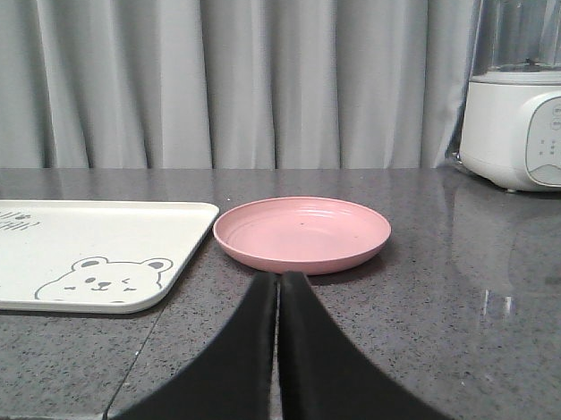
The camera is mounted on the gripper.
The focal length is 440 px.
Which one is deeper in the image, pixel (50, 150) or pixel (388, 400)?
Pixel (50, 150)
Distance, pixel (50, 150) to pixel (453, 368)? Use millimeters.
877mm
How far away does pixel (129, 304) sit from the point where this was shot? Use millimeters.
373mm
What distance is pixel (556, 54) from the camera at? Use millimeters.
689mm
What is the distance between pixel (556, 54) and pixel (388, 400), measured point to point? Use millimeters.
798mm
